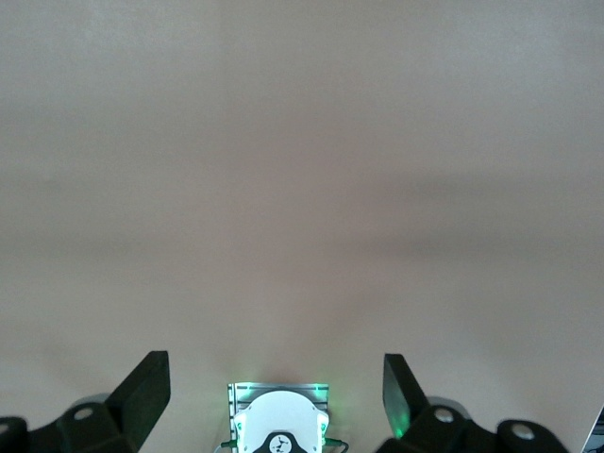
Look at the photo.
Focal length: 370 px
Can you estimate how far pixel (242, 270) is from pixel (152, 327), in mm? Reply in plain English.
Pixel (242, 270) lies at a distance from pixel (152, 327) of about 202 mm.

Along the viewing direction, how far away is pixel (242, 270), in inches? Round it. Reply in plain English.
Pixel (242, 270) has a depth from the camera of 24 in.

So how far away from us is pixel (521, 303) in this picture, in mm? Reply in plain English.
The camera sees pixel (521, 303) at a depth of 647 mm.

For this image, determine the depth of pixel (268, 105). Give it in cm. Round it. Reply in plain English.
Looking through the camera, pixel (268, 105) is about 52 cm away.

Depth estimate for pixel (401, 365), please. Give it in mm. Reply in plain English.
The camera is separated from pixel (401, 365) by 133 mm.

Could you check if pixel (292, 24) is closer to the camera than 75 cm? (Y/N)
Y.

